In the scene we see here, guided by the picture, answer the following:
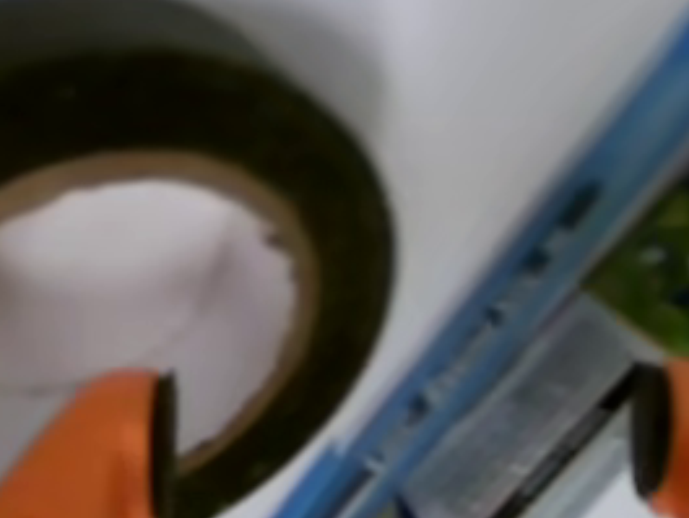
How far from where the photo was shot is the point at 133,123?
0.227ft

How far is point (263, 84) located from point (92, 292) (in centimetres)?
3.7

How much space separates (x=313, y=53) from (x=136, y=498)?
0.048 meters

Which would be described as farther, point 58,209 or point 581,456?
point 581,456

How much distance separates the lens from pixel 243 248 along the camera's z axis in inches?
3.90

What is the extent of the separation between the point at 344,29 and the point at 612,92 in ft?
0.146

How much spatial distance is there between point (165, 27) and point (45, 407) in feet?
0.167

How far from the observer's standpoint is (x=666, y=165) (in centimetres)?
13.2

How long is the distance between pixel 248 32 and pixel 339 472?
0.236 feet

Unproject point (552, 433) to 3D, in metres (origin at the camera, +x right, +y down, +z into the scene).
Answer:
(0.029, 0.024, 0.131)

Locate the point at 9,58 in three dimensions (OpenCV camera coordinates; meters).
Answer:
(-0.025, -0.015, 0.064)

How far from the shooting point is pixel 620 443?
0.431 feet

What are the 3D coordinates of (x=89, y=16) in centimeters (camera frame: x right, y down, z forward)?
(-2.1, -2.0, 7.0)

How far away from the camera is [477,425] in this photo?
137 millimetres

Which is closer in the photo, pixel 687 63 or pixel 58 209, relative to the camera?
pixel 58 209

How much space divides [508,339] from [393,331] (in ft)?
0.054

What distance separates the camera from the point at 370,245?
3.58 inches

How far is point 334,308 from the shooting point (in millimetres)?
93

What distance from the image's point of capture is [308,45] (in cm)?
9.3

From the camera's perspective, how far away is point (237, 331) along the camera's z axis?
9.9 centimetres
